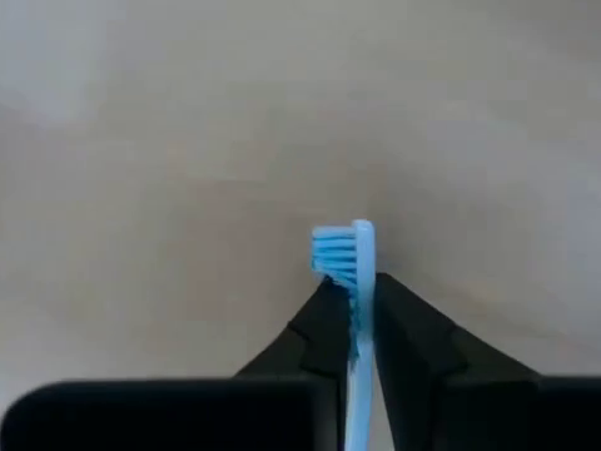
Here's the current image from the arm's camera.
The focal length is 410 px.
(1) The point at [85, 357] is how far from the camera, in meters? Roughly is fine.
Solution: 0.12 m
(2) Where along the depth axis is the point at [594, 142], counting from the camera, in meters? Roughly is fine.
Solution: 0.10 m
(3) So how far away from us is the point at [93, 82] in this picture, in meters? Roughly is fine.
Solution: 0.11 m
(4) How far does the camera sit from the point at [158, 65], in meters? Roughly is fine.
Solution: 0.10 m
